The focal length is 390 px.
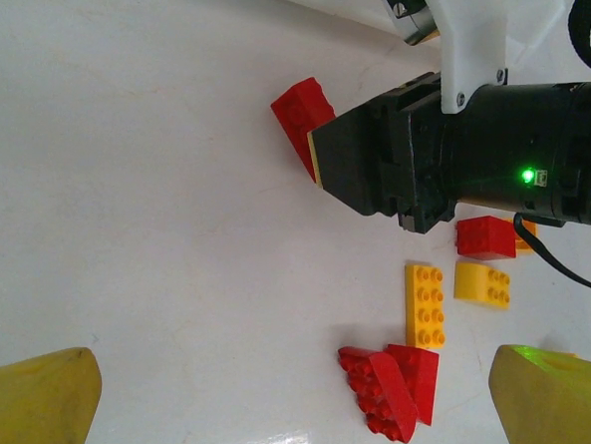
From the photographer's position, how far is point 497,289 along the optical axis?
33.8cm

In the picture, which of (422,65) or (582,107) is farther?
(422,65)

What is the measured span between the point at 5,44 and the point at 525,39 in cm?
43.1

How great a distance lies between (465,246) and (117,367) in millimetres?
289

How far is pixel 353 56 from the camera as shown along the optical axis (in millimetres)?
323

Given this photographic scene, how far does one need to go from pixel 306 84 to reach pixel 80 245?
16.2 cm

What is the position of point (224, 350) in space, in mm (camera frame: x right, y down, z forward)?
(-41, 75, 227)

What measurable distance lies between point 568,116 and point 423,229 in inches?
2.80

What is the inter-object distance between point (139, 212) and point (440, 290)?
0.771 ft

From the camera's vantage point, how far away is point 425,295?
1.009 ft

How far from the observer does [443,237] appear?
346 millimetres

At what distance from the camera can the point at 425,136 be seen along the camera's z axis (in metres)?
0.168

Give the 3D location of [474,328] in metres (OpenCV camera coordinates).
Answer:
(0.159, 0.095, 0.350)

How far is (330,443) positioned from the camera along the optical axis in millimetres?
254

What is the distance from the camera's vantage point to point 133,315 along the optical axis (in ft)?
0.668

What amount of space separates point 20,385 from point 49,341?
0.132 metres

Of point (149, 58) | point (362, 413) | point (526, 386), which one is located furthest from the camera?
point (362, 413)

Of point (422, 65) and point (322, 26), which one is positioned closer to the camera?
point (322, 26)

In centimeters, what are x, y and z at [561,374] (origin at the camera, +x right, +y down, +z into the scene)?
(5.0, 2.9, 7.5)

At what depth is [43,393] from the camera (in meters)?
0.074

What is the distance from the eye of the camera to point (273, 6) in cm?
28.6

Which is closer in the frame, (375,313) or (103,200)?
(103,200)

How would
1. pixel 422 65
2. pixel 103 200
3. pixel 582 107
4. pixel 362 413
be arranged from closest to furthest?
pixel 582 107, pixel 103 200, pixel 362 413, pixel 422 65
